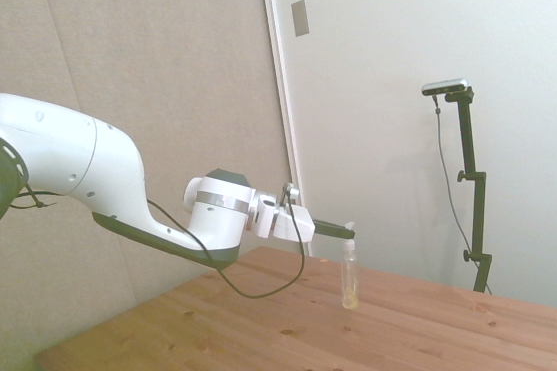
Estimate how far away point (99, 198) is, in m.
0.519
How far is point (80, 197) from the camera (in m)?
0.514
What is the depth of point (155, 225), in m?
0.592
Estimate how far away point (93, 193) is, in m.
0.511
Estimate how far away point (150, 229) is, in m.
0.585
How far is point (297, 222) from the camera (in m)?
0.735
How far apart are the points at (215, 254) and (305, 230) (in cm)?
16.9
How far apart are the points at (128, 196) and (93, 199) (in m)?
0.042
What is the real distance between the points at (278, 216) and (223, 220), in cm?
10.7
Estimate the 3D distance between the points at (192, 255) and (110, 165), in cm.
20.7
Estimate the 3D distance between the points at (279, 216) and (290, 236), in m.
0.043
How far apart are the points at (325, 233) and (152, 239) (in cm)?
35.3
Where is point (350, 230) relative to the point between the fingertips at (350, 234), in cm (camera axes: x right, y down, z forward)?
-0.1, -0.9, -1.1
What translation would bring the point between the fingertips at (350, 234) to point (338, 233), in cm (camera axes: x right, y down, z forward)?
-2.7, -0.3, -1.7
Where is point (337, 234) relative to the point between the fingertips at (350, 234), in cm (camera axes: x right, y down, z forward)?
-2.9, -0.1, -1.7
